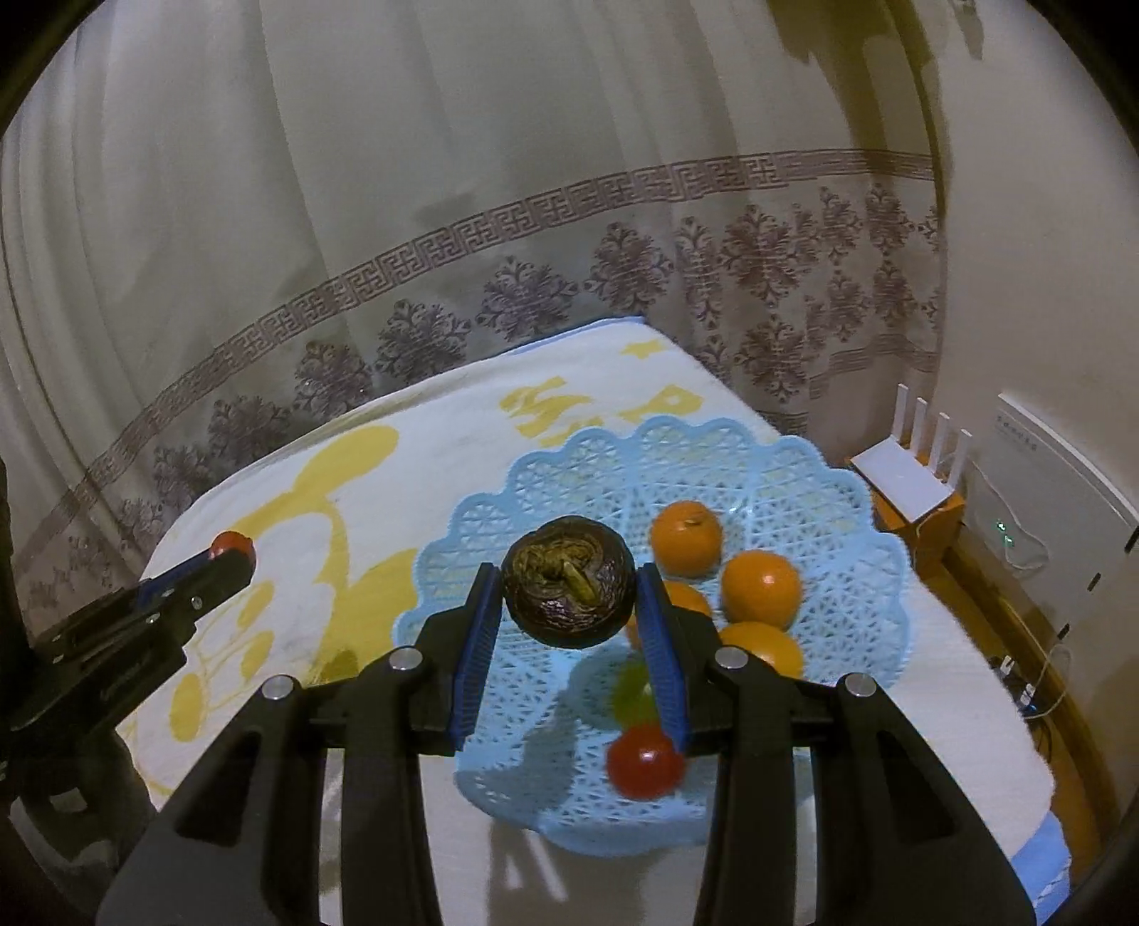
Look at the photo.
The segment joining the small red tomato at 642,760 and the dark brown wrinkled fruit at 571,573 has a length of three inches.
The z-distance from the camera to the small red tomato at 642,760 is five inches.
